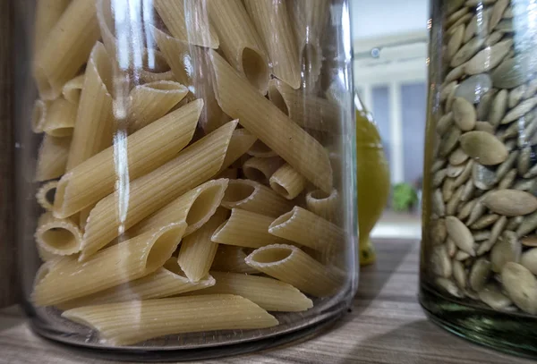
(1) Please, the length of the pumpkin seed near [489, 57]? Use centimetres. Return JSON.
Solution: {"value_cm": 1.4}
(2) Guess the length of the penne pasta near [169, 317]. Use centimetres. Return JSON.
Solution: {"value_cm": 5.1}
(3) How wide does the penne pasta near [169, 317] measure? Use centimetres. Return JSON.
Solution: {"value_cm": 0.9}
